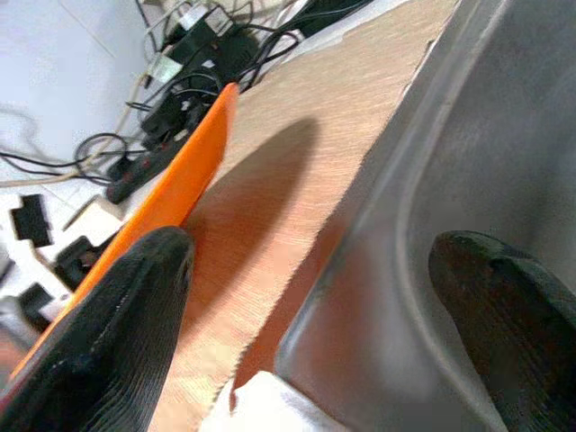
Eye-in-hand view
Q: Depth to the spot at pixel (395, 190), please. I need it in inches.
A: Approximately 7.3in.
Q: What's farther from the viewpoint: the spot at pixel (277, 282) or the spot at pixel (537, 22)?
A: The spot at pixel (537, 22) is farther.
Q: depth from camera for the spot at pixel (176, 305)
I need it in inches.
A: Depth: 3.3in.
